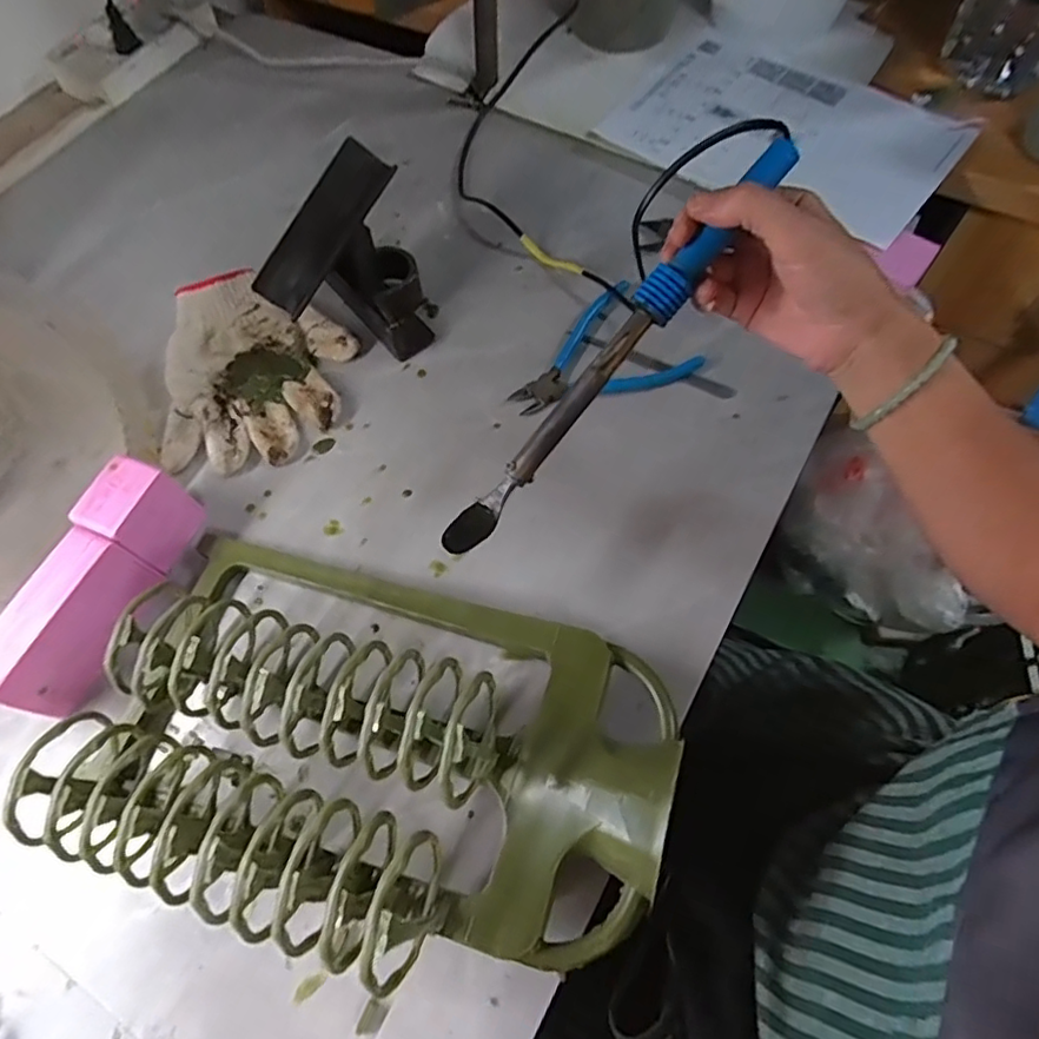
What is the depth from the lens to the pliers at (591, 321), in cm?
53.9
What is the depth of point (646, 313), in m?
0.368
